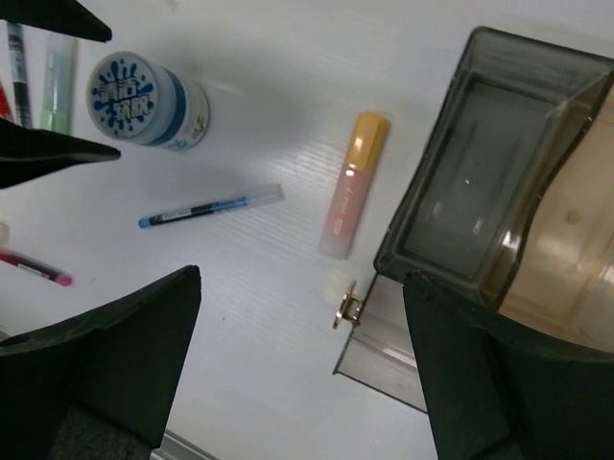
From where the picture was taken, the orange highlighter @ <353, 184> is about 29.3 centimetres away.
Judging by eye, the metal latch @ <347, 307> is 28.5 centimetres from the camera.
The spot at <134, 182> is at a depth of 35.5 centimetres.
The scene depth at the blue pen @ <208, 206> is 33.3 centimetres.
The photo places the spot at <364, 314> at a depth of 31.5 centimetres.
